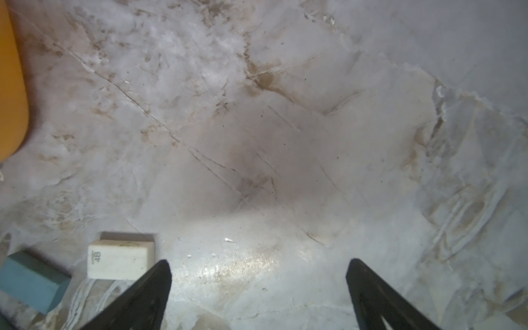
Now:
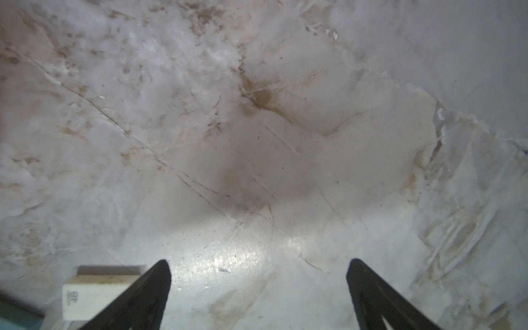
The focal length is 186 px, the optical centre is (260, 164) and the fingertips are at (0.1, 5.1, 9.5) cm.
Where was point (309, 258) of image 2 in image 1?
[311, 232]
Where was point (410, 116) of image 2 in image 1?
[408, 94]
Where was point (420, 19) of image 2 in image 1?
[415, 4]
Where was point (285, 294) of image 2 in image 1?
[288, 267]
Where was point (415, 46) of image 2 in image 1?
[410, 28]
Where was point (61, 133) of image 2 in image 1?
[93, 114]
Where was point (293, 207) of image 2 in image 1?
[294, 181]
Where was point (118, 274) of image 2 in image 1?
[135, 240]
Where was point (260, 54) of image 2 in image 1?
[263, 40]
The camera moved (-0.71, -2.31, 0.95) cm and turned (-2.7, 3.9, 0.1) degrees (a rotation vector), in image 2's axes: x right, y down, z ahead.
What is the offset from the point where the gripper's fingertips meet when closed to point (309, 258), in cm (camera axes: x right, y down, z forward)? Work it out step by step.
In image 1: (311, 232)
Lens distortion: small
Corrected for the turn = (311, 232) rotated by (2.7, -3.9, -0.1) degrees = (297, 221)
Shift in y = 221 − 258 = -37 px
Pixels from centre = 221 − 164 = 57 px
Depth = (focal length × move down − pixels from centre × move ahead) ÷ shift = (186 × (-2.31) − 57 × 0.95) ÷ (-37) = (-429.66 − 54.15) ÷ (-37) = -483.81 ÷ (-37) = 13.1 cm
Right of the camera ≈ 3.5 cm
Down from the camera ≈ 6.2 cm
From the fingertips = (right, down, depth) − fingertips = (3.5, 6.2, 13.1) − (0.1, 5.1, 9.5) = (3.4, 1.1, 3.6) cm
Is that point where the fingertips would close? no
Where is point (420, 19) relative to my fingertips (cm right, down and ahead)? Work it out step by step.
In image 1: (415, 4)
Lens distortion: small, but non-square pixels can throw off triangulation
Estimated depth ≈ 12.8 cm
Right of the camera ≈ 11.1 cm
Down from the camera ≈ -9.3 cm
From the fingertips = (right, down, depth) − fingertips = (11.1, -9.3, 12.8) − (0.1, 5.1, 9.5) = (11.0, -14.4, 3.3) cm
Is that point where the fingertips would close? no
